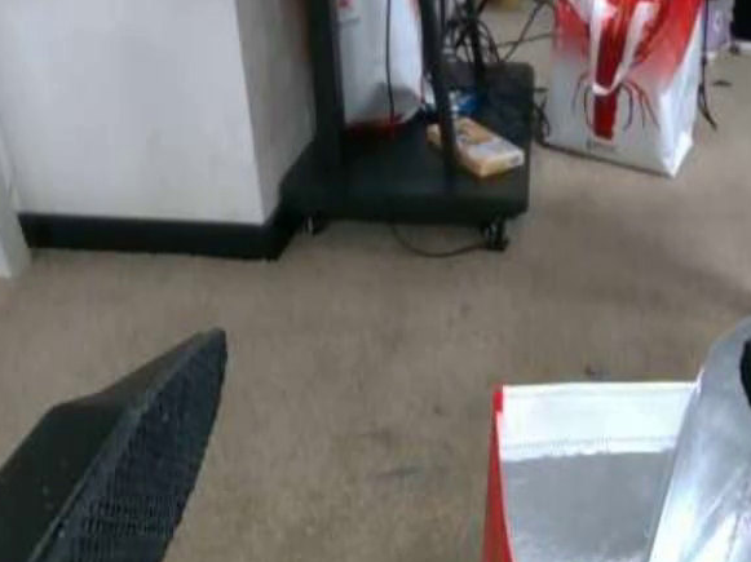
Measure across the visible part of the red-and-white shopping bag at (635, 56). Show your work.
Physical size ≈ 28.6 cm
Edges: (552, 48), (701, 64)
Size in pixels = √((701 - 552)² + (64 - 48)²) = 150 px
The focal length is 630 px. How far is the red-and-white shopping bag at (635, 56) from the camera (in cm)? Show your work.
Depth = focal length · physical size / size in pixels = 630 · 28.6 / 150 = 120.1 cm
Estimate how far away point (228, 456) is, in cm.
69.5
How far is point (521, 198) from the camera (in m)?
0.975
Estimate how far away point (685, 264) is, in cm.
97.7
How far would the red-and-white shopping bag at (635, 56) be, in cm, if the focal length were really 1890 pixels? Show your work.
Depth = focal length · physical size / size in pixels = 1890 · 28.6 / 150 = 360.4 cm
